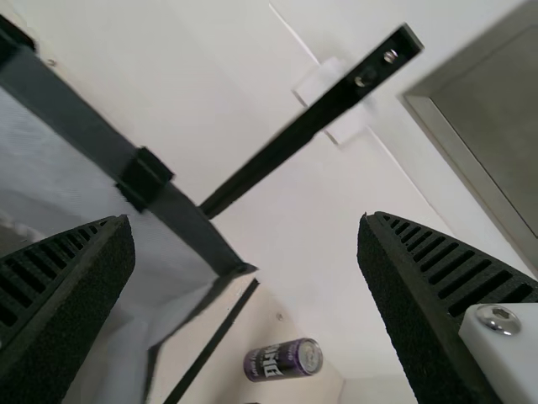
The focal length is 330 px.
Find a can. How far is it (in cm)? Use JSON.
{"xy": [283, 359], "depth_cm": 53.8}
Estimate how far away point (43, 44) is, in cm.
64.9
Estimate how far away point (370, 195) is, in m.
0.499
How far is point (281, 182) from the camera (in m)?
0.562
